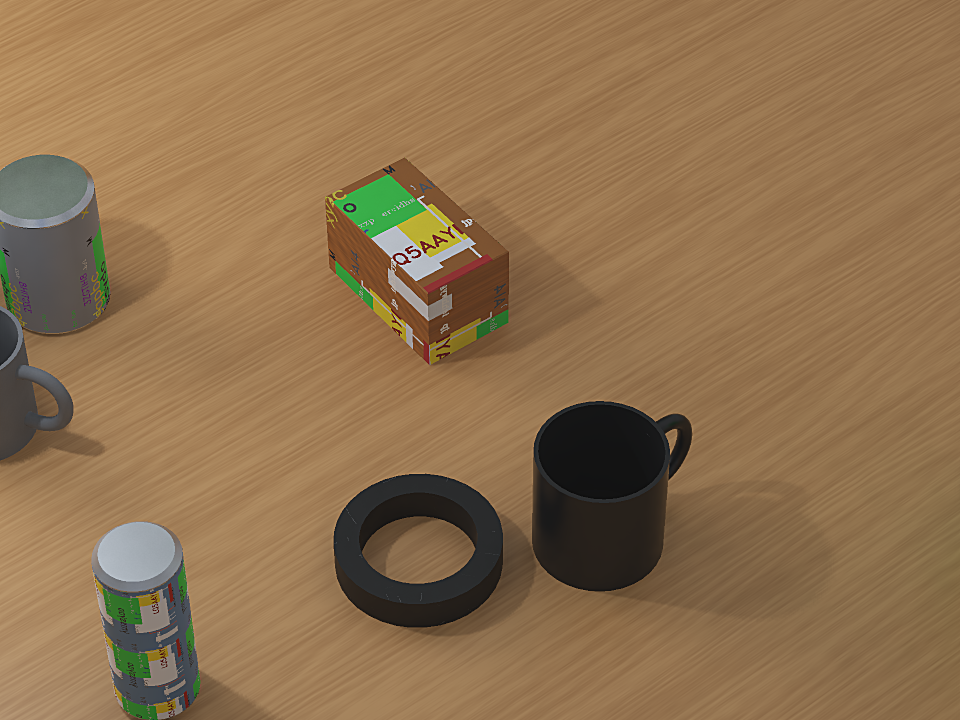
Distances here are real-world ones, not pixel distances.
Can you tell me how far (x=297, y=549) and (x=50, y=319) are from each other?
0.265 metres

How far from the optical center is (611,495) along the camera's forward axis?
1.677 m

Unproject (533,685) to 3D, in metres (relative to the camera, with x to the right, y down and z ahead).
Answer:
(0.033, 0.202, 1.574)

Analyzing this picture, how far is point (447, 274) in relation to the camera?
1727mm

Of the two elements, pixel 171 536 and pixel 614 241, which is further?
pixel 614 241

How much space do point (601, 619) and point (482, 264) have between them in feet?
0.892

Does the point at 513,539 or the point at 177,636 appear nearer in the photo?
the point at 177,636

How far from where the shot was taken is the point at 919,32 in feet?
6.620

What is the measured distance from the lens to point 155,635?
1.493 metres

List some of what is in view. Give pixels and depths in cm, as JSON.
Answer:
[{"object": "box", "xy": [418, 260], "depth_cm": 173.6}]

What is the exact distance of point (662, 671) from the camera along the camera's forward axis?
5.189ft

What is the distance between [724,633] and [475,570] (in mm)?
162

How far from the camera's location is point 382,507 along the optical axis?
5.414 ft

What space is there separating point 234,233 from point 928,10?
0.599 metres

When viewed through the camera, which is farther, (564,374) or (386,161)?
(386,161)

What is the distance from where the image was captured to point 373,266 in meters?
1.767

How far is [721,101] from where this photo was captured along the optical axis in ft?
6.430

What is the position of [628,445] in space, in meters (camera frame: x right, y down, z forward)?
(0.096, 0.055, 1.641)
